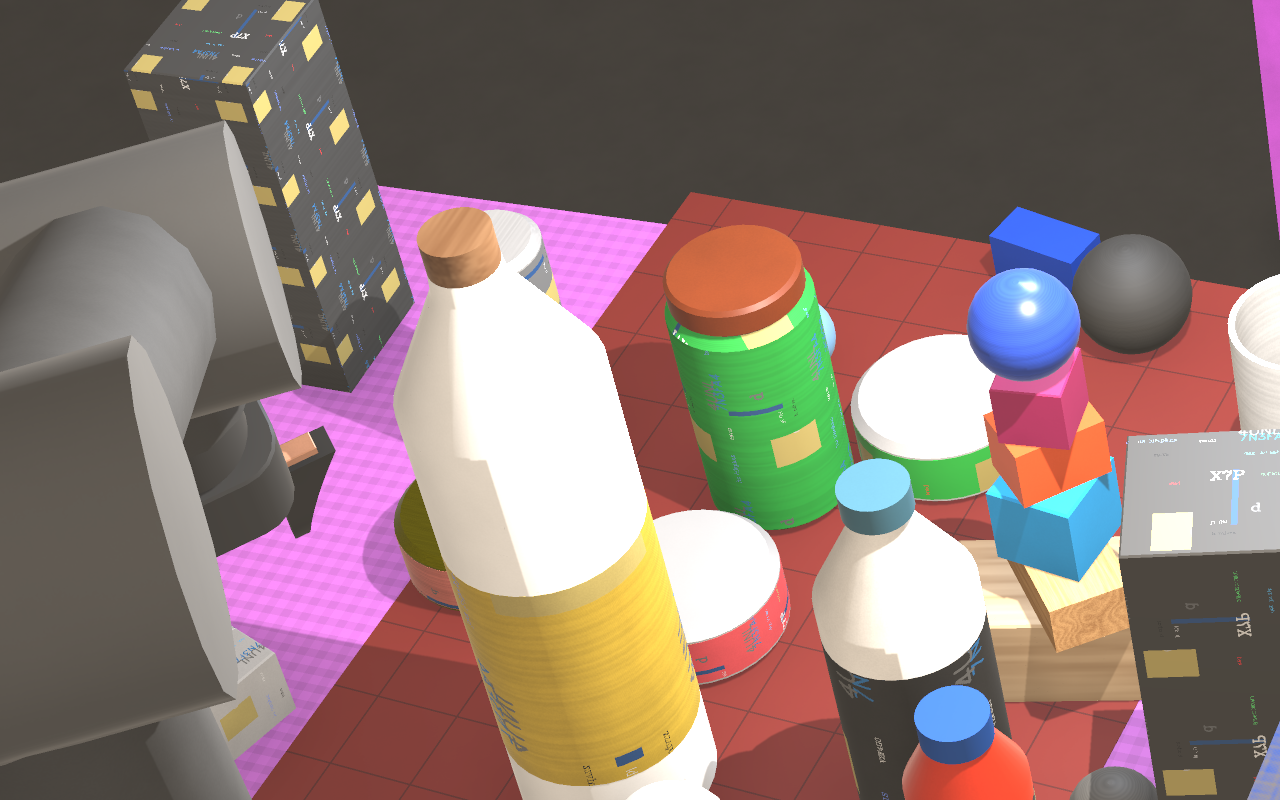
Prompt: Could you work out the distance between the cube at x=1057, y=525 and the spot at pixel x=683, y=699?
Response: About 18 centimetres.

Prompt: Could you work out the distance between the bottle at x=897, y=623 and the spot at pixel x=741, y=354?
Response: About 22 centimetres.

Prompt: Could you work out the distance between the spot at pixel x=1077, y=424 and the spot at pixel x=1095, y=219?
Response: About 160 centimetres.

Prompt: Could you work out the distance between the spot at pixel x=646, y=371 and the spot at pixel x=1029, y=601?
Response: About 31 centimetres.

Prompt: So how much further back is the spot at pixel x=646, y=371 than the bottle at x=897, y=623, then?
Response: About 36 centimetres.

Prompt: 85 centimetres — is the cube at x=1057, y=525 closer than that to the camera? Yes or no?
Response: No.

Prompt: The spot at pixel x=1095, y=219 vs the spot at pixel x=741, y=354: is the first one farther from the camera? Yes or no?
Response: Yes.

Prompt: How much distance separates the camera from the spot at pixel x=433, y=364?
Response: About 144 centimetres.

